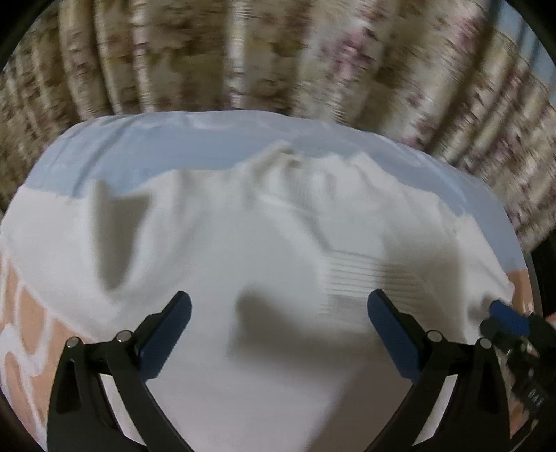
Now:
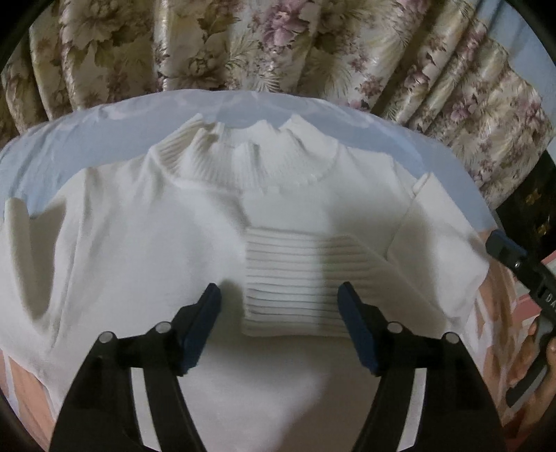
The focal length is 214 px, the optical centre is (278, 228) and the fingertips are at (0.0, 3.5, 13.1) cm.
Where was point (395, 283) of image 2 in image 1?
[430, 305]
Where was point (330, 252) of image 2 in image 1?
[382, 275]
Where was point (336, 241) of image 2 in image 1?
[388, 267]
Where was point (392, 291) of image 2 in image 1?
[427, 311]
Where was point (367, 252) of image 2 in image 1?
[412, 279]
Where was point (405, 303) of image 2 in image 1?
[435, 323]
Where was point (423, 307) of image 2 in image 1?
[449, 330]
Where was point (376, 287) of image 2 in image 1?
[414, 305]
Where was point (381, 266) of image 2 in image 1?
[421, 291]
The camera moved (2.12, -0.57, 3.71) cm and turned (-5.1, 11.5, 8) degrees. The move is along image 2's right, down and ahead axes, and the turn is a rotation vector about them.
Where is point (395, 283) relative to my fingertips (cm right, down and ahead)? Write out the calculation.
In image 1: (430, 305)
Lens distortion: too large to triangulate
Depth by eye ~ 13.8 cm
Right of the camera ~ 8.8 cm
Down from the camera ~ 4.1 cm
Offset = (right, down, depth) - fingertips = (8.8, 4.1, 13.8) - (0.0, 3.5, 13.1) = (8.8, 0.6, 0.7) cm
Would the fingertips close on that exact spot? no
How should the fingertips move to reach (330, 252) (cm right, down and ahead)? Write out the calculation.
In image 1: (382, 275)
Lens distortion: too large to triangulate
Depth by eye ~ 14.1 cm
Right of the camera = (x - centre x) * depth / focal length = (330 - 278) * 14.1 / 214 = 3.4 cm
Down from the camera = (y - centre y) * depth / focal length = (252 - 228) * 14.1 / 214 = 1.6 cm
Offset = (right, down, depth) - fingertips = (3.4, 1.6, 14.1) - (0.0, 3.5, 13.1) = (3.4, -1.9, 1.0) cm
Would the fingertips close on that exact spot? maybe
